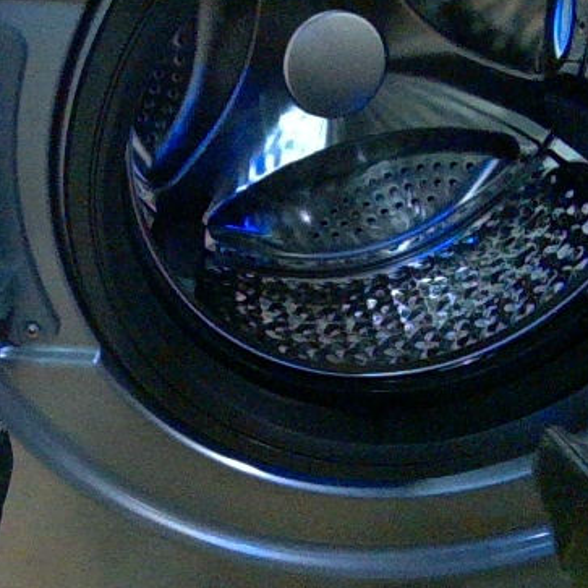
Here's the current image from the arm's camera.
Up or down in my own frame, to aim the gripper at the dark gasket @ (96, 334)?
down

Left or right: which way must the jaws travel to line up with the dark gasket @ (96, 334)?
left

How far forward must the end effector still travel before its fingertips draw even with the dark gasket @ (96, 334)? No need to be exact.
0.23 m

